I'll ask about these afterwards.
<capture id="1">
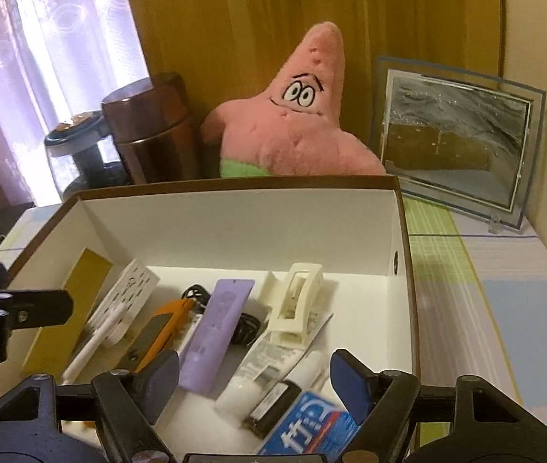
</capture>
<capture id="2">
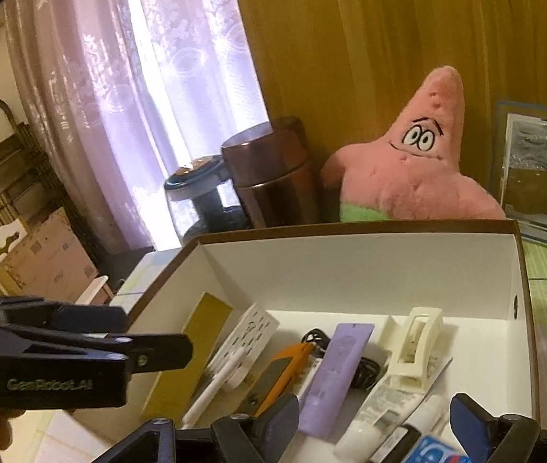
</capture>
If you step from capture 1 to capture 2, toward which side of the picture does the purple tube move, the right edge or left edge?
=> right edge
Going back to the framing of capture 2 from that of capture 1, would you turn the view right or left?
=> left
